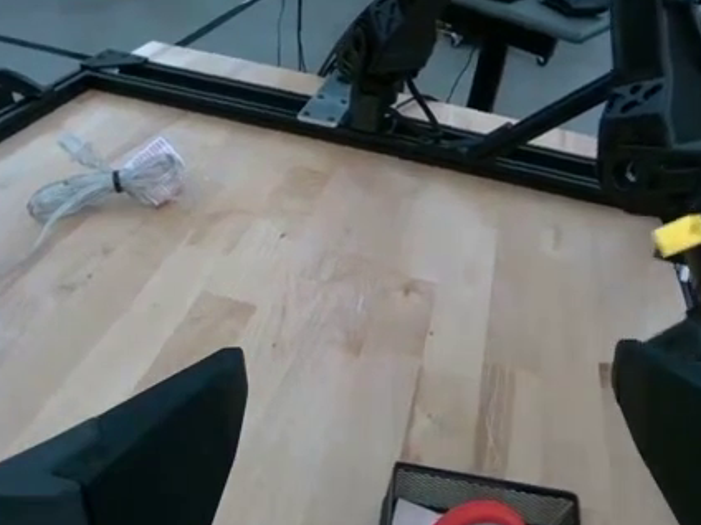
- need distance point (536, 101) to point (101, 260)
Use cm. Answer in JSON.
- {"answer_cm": 259.9}
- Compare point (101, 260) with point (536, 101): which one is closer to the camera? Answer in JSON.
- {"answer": "point (101, 260)"}
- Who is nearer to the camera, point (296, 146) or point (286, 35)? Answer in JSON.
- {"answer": "point (296, 146)"}
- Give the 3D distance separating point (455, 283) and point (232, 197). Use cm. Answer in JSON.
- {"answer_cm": 24.0}
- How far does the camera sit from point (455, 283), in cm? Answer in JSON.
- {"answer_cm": 48.2}
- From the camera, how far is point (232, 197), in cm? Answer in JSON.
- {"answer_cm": 54.9}
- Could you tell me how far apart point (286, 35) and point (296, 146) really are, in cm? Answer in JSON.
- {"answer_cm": 293.9}
